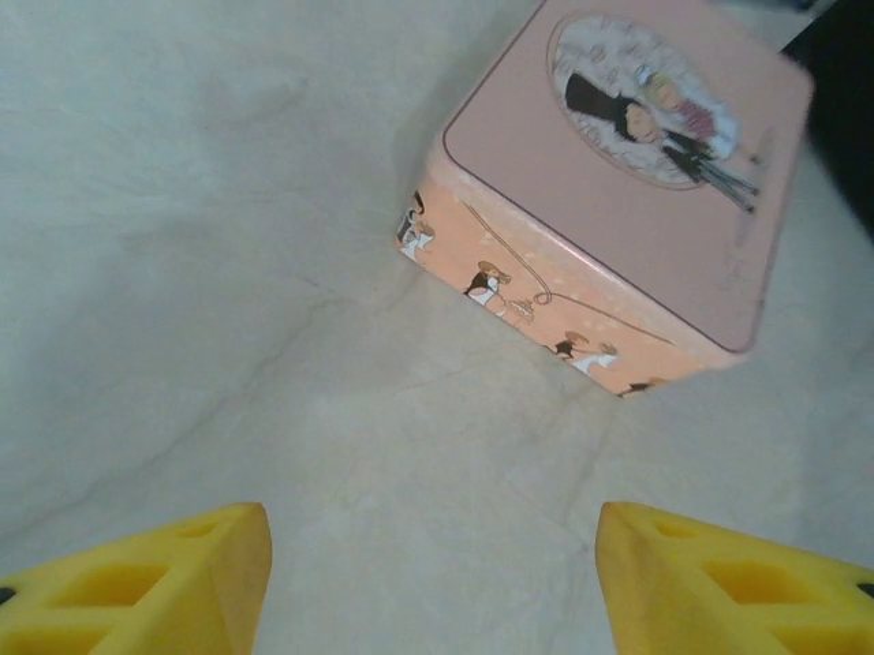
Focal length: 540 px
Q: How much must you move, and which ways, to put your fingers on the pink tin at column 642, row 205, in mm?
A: 104 mm right; 12 mm up; 194 mm forward.
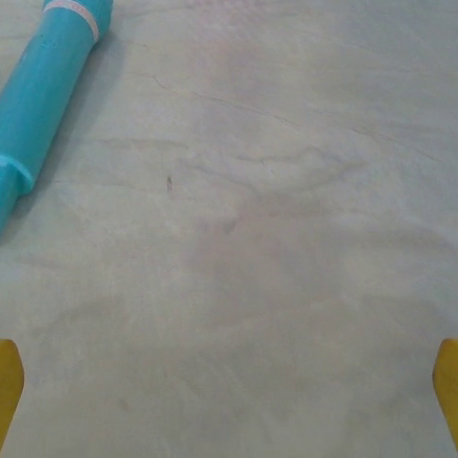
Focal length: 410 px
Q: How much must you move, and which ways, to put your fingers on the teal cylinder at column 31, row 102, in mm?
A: 100 mm left; 29 mm up; 146 mm forward.
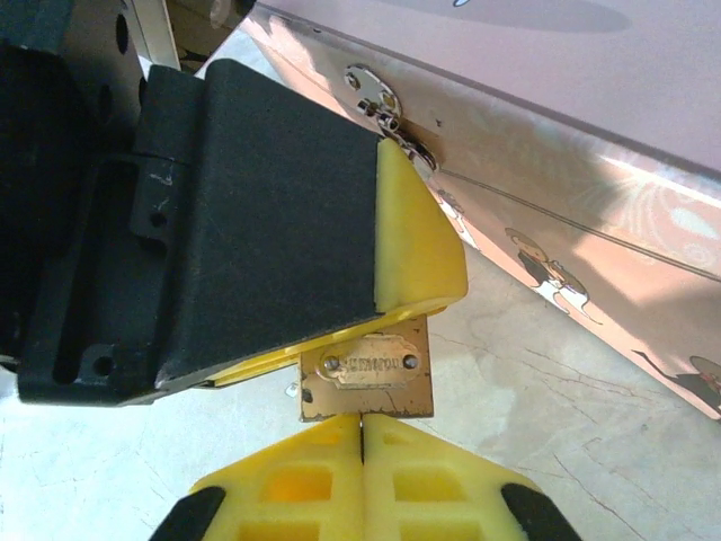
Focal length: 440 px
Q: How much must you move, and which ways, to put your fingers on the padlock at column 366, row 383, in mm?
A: 1 mm right; 12 mm up; 4 mm forward.
